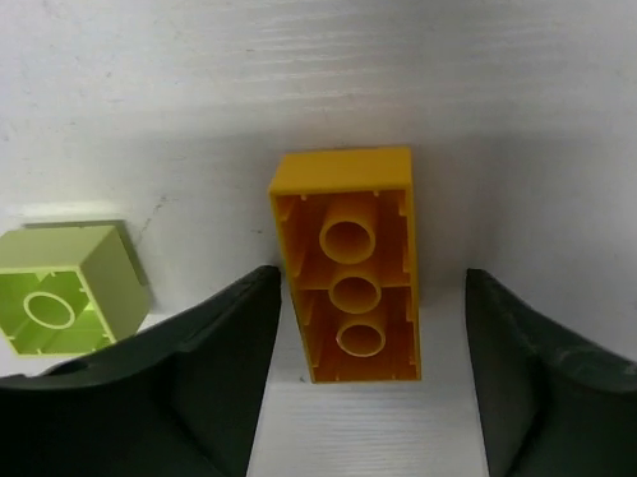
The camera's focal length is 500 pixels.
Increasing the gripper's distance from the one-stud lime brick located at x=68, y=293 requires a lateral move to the right.
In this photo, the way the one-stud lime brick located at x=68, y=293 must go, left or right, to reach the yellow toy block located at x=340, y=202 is right.
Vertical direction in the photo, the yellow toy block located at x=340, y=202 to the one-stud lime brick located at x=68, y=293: down.
